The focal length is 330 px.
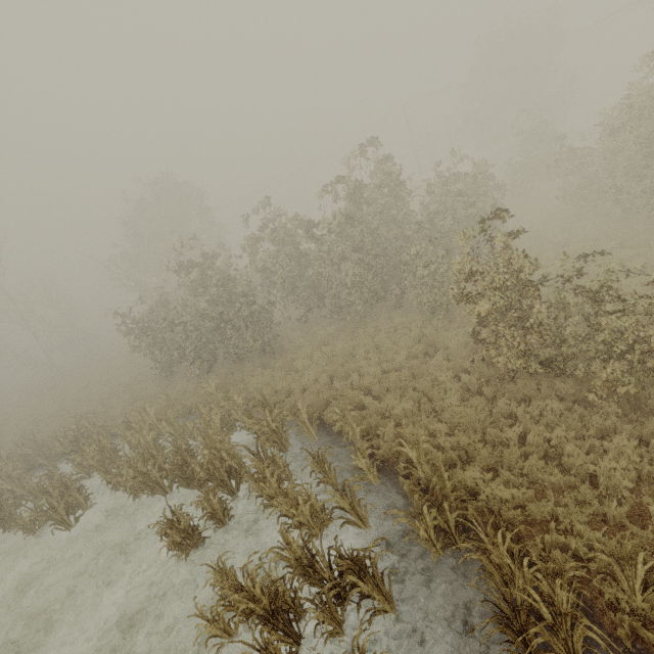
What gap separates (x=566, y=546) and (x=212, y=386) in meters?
12.8

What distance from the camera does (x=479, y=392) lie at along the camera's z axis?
9266 millimetres

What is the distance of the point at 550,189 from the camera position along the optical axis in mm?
24844

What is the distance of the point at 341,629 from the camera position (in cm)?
550

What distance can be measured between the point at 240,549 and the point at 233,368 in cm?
994

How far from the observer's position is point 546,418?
24.2 ft

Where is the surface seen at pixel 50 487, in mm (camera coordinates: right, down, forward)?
(-9767, 5687, 11555)

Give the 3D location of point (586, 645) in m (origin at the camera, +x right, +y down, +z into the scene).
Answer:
(2.94, 3.61, 3.71)

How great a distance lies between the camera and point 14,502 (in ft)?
44.4

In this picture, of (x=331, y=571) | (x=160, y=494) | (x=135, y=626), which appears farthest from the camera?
(x=160, y=494)

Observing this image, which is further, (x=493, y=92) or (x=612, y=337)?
(x=493, y=92)

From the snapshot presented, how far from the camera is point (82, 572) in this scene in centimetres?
973

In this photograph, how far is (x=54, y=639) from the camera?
8180 millimetres

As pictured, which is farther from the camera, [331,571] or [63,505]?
[63,505]

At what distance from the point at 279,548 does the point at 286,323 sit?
1557 cm

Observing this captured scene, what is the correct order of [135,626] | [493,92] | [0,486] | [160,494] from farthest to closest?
[493,92]
[0,486]
[160,494]
[135,626]

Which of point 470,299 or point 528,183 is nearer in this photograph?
point 470,299

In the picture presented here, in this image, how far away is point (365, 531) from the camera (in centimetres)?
708

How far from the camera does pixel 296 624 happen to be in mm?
5629

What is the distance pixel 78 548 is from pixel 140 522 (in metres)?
2.34

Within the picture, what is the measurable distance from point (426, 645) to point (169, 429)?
1061 centimetres

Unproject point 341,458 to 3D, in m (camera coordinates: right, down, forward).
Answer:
(0.41, 3.67, 9.15)
